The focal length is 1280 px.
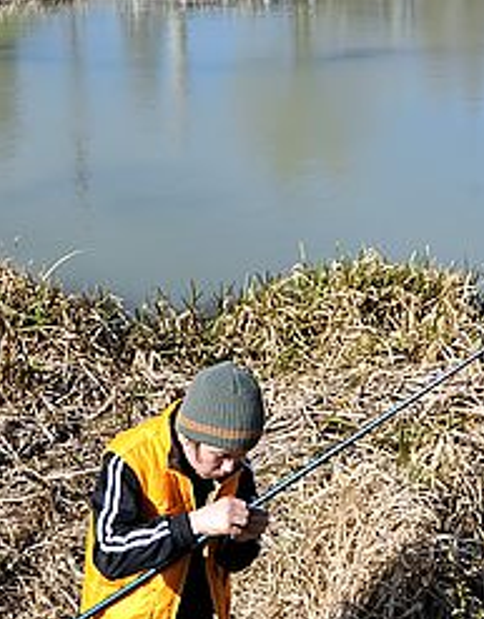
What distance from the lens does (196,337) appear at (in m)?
4.30

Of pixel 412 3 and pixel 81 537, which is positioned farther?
pixel 412 3

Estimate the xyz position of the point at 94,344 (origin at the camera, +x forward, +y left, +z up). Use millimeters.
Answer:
(4173, 470, -108)

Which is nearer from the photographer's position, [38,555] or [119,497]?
[119,497]

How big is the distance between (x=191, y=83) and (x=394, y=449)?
6387 millimetres

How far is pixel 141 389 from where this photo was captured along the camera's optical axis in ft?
13.1

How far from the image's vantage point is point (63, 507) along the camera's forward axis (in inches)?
134

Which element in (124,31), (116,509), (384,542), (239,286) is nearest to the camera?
(116,509)

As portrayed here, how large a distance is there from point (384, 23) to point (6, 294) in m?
9.05

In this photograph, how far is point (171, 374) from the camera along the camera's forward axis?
4.03 m

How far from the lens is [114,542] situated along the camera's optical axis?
2033 millimetres

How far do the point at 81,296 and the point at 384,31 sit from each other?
321 inches

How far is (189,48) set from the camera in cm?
1113

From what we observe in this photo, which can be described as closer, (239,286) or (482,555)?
(482,555)

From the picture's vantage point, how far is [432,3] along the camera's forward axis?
14157 millimetres

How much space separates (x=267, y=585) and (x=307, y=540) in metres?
0.14

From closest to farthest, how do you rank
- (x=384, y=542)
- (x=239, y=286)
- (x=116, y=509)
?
(x=116, y=509), (x=384, y=542), (x=239, y=286)

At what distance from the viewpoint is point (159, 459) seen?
207cm

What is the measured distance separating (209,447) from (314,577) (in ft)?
3.54

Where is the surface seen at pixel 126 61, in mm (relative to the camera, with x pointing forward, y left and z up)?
(10452, 948, 2038)

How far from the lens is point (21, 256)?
526 centimetres

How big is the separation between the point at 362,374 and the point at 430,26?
910cm

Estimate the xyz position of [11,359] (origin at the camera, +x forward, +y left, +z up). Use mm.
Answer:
(4010, 702, -148)
